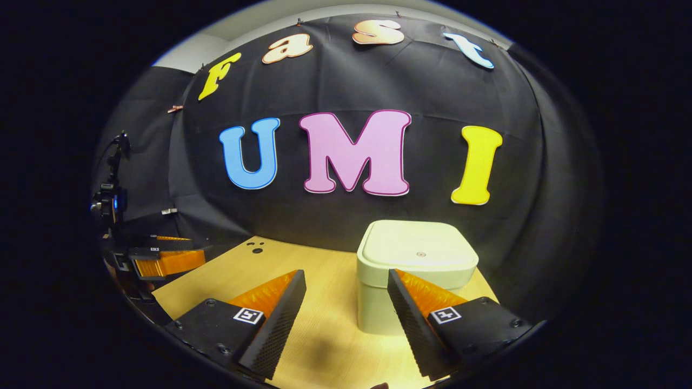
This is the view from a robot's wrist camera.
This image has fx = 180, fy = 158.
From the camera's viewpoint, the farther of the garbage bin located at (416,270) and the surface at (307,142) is the surface at (307,142).
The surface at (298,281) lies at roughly 12.4 centimetres from the camera.
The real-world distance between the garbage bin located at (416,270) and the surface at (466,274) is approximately 8.5 centimetres.
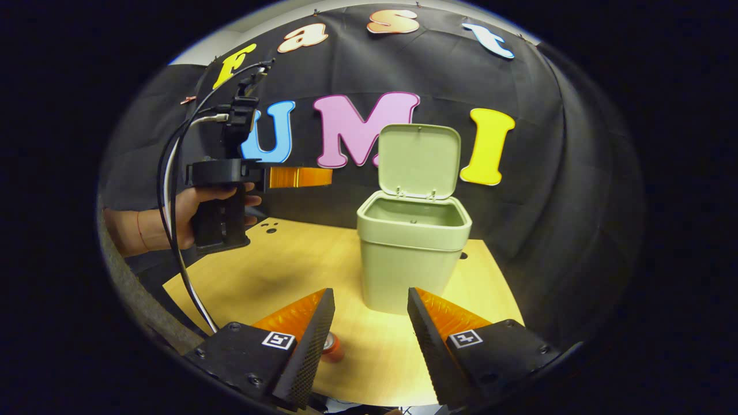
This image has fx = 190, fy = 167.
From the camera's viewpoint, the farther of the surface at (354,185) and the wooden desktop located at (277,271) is the surface at (354,185).
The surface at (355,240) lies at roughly 76.2 centimetres from the camera.
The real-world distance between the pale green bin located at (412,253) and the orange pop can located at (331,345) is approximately 23.2 centimetres.
